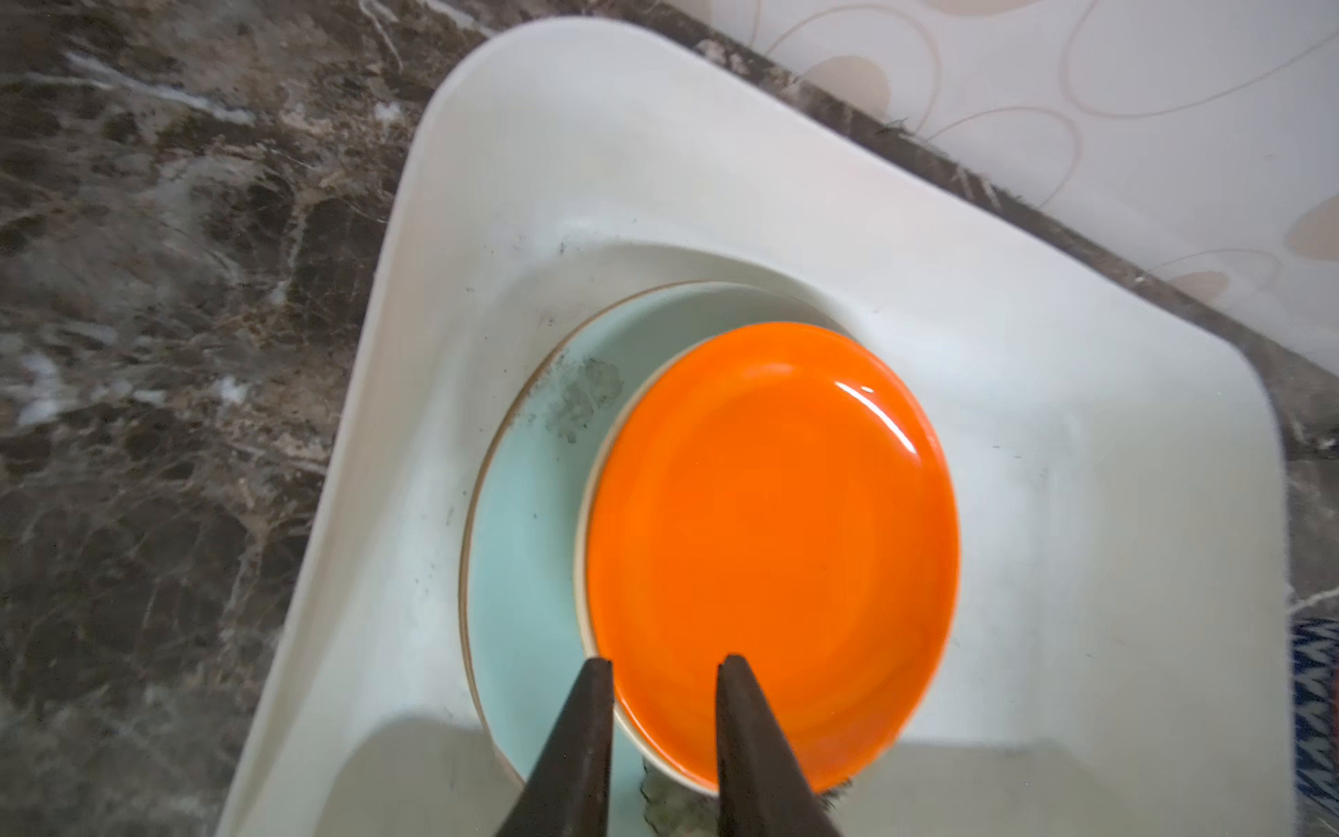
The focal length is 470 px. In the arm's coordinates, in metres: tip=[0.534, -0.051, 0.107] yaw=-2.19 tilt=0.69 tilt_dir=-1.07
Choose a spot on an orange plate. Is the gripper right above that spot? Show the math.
Orange plate: pixel (774, 530)
Going straight down, the gripper lands at: (603, 624)
Offset right in the image ≈ 0.061 m
Offset up in the image ≈ 0.024 m
Image right, in the arm's axes = (cos(yaw), sin(yaw)) = (cos(-2.19), sin(-2.19)) = (-0.580, -0.814)
Image up, in the arm's axes = (-sin(yaw), cos(yaw)) = (0.814, -0.580)
Move = offset right * image right + offset up * image up = 0.061 * (-0.580, -0.814) + 0.024 * (0.814, -0.580) = (-0.016, -0.064) m
Target = tip + move = (0.534, -0.051) + (-0.016, -0.064) = (0.518, -0.115) m
Distance to move = sqrt((-0.016)^2 + (-0.064)^2) = 0.066 m
Lined up (within 0.02 m)? 0.066 >= 0.02, so no
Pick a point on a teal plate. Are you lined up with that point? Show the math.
Teal plate: pixel (518, 612)
Going straight down, the gripper lands at: (603, 624)
Offset right in the image ≈ -0.023 m
Offset up in the image ≈ 0.000 m
Image right, in the arm's axes = (cos(yaw), sin(yaw)) = (cos(-2.19), sin(-2.19)) = (-0.580, -0.814)
Image up, in the arm's axes = (-sin(yaw), cos(yaw)) = (0.814, -0.580)
Move = offset right * image right + offset up * image up = -0.023 * (-0.580, -0.814) + 0.000 * (0.814, -0.580) = (0.013, 0.019) m
Target = tip + move = (0.534, -0.051) + (0.013, 0.019) = (0.547, -0.032) m
Distance to move = sqrt(0.013^2 + 0.019^2) = 0.023 m
Lined up (within 0.02 m)? 0.023 >= 0.02, so no
